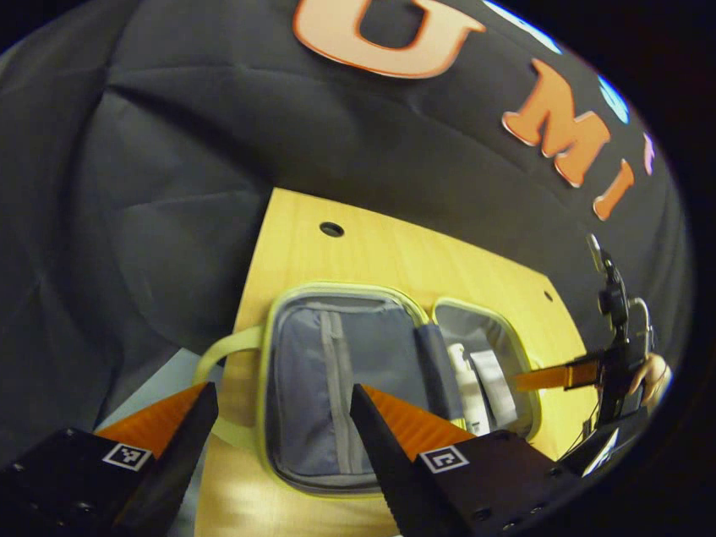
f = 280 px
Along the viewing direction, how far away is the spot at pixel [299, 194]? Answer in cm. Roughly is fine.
71 cm
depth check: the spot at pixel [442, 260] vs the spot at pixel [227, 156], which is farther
The spot at pixel [442, 260]
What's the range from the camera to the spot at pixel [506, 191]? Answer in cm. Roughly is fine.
65 cm
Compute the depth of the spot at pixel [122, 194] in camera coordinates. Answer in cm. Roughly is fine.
40 cm
